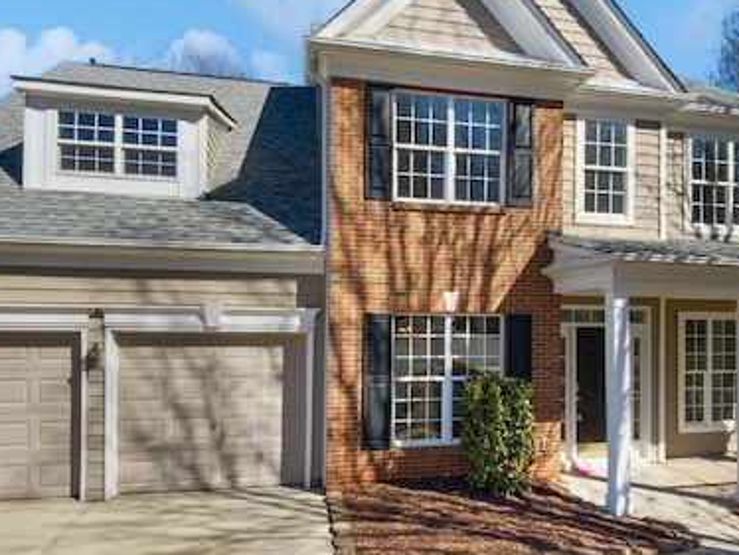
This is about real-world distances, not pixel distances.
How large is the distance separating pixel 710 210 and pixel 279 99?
9077 millimetres

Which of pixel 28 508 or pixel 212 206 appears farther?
pixel 212 206

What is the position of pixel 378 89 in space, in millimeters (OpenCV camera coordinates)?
(167, -2770, 9230)

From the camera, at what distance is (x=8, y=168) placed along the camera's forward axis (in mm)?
10383

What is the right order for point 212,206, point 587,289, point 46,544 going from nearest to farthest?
point 46,544 → point 587,289 → point 212,206

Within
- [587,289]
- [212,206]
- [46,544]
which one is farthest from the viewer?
[212,206]

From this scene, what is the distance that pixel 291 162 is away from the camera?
11.6m

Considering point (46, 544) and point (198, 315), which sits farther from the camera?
point (198, 315)

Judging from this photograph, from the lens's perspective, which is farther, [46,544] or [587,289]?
[587,289]

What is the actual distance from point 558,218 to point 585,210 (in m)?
0.93

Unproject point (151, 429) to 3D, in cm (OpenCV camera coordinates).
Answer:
(-310, 219, 917)

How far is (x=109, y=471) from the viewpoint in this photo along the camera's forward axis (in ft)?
29.3

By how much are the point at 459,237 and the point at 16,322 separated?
20.7ft

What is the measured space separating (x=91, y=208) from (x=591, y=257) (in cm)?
729

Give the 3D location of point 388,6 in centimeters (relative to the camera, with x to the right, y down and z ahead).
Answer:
(32, -406, 940)

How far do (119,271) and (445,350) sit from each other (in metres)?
4.85

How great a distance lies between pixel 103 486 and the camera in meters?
8.87

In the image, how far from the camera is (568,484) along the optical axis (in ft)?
29.9

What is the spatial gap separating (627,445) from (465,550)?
9.18ft

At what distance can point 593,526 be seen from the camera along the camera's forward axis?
7.18m

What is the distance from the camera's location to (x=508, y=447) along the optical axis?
841 cm

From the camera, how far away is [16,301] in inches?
350

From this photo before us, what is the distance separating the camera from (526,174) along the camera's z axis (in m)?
9.56
